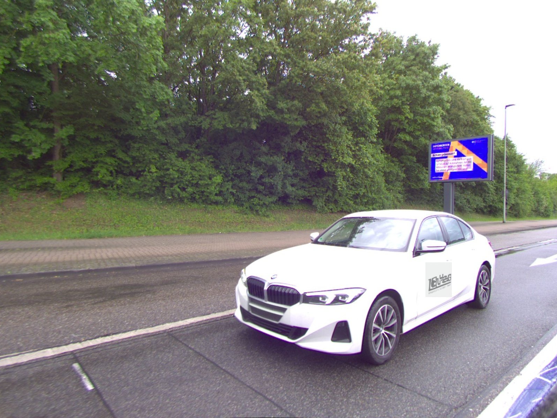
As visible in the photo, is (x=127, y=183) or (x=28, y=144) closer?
(x=28, y=144)

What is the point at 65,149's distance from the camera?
1488 centimetres

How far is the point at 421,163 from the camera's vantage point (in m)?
29.8

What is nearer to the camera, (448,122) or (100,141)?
(100,141)

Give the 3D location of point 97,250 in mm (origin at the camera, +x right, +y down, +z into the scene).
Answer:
(-5196, 1139, 9797)

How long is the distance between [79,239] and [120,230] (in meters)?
2.36

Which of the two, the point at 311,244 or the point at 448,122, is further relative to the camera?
the point at 448,122

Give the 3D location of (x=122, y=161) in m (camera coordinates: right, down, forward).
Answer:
(-7.71, -2.24, 16.84)

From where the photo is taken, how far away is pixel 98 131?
15.5 m

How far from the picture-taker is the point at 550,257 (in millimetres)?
10273

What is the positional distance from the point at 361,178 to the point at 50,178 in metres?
18.7

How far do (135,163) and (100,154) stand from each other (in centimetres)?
163

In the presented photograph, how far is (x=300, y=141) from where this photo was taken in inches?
797

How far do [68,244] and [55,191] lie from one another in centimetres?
538

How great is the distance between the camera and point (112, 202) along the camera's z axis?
15962 millimetres

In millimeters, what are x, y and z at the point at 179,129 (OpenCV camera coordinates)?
(-5024, -3919, 17414)

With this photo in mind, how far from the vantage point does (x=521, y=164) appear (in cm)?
4291

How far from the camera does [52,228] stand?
525 inches

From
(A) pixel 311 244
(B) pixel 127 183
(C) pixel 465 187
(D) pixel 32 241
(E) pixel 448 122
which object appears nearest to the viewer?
(A) pixel 311 244

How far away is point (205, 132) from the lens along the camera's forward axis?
21459mm

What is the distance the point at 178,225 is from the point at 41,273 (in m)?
8.87

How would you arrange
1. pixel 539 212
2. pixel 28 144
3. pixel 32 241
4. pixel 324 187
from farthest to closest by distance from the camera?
1. pixel 539 212
2. pixel 324 187
3. pixel 28 144
4. pixel 32 241

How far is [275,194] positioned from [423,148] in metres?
18.5
